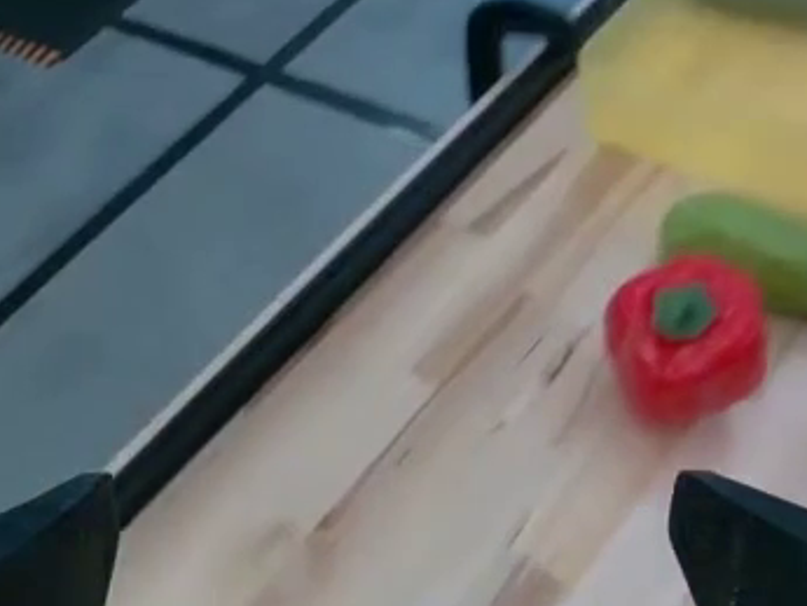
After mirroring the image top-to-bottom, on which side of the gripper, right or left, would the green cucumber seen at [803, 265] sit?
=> right
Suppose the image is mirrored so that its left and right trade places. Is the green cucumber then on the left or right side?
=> left
